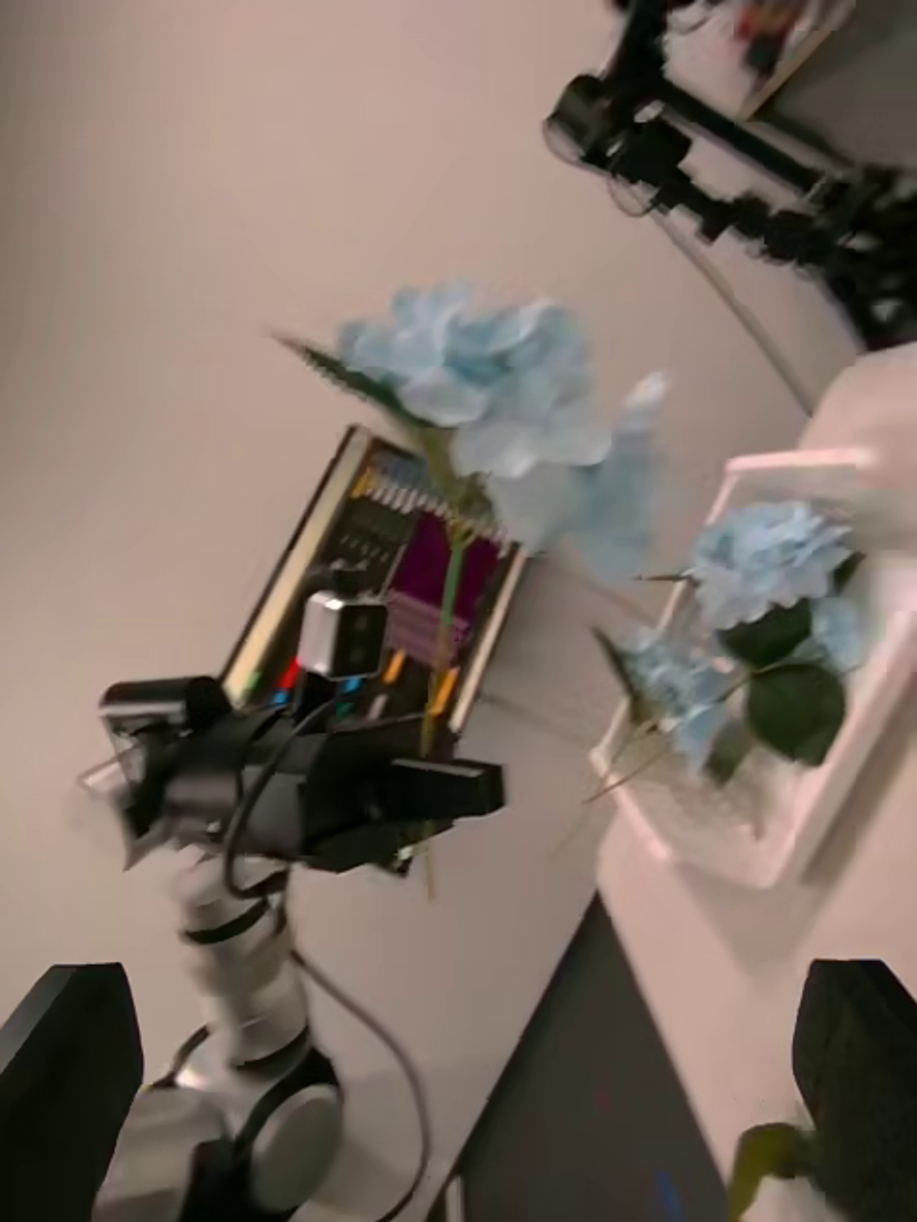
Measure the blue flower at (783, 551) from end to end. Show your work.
True size ≈ 14.5 cm
Opposite edges: (696, 582), (849, 529)
Size in the image = √((849 − 696)² + (582 − 529)²) = 162 px
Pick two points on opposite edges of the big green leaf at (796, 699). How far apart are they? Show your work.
True size ≈ 8.5 cm
Opposite edges: (771, 750), (814, 664)
Size in the image = √((814 − 771)² + (750 − 664)²) = 96 px
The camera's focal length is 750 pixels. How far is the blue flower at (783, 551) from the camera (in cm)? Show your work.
Depth = focal length × true size ÷ size in the image = 750 × 14.5 ÷ 162 = 67.1 cm
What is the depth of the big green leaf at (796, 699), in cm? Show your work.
Depth = focal length × true size ÷ size in the image = 750 × 8.5 ÷ 96 = 66.4 cm
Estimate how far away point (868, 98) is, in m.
2.061
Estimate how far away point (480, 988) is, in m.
2.623
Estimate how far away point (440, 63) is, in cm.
212.2
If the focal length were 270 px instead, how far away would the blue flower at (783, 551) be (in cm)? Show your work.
Depth = focal length × true size ÷ size in the image = 270 × 14.5 ÷ 162 = 24.2 cm
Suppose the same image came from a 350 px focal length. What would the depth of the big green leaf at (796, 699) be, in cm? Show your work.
Depth = focal length × true size ÷ size in the image = 350 × 8.5 ÷ 96 = 31.0 cm
